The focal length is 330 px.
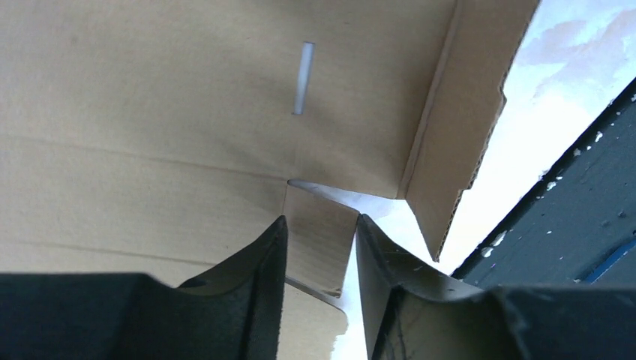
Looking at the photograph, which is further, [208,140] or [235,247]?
[235,247]

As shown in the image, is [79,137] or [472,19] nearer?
[472,19]

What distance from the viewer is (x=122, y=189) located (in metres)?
0.151

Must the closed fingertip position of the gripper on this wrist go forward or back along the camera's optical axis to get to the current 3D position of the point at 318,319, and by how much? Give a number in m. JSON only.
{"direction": "forward", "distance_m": 0.037}

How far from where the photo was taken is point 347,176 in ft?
0.507

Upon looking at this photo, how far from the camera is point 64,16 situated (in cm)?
12.3

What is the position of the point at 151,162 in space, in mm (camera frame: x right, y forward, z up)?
(-78, 147, 8)

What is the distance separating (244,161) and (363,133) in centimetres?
5.6

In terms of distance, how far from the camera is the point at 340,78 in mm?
138

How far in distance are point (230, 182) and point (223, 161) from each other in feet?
0.035

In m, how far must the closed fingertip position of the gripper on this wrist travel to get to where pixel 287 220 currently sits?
0.020

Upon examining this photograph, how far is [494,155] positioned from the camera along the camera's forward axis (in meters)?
0.155

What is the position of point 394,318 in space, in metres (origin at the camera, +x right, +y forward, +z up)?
(0.016, 0.071, -0.031)

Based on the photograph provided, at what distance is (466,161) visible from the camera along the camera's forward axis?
0.363ft

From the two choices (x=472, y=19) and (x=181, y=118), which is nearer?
(x=472, y=19)

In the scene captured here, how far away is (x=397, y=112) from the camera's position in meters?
0.144

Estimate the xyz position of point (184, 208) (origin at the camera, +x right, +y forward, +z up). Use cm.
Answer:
(-6.7, 15.6, -1.4)

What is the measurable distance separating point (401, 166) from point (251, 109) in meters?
0.074

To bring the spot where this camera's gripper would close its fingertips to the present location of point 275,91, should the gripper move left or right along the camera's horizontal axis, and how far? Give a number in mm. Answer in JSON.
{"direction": "left", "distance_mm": 20}

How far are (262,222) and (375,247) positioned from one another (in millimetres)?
72

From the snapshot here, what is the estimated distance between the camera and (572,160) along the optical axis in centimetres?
15.7

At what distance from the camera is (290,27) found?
0.129 m

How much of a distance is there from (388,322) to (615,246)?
173 mm

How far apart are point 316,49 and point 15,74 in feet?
0.403

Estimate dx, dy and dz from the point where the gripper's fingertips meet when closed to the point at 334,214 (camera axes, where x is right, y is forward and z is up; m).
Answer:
(0.006, 0.006, 0.003)
